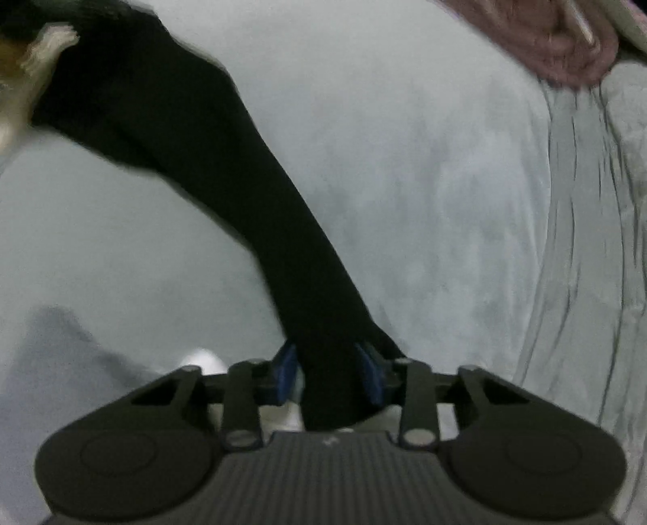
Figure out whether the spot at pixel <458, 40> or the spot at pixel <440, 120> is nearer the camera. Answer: spot at pixel <440, 120>
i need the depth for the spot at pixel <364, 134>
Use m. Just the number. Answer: 0.262
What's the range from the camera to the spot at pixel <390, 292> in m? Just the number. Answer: 0.228
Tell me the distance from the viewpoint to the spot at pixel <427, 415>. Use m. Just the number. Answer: 0.063
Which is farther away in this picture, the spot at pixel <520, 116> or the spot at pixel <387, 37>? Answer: spot at pixel <520, 116>
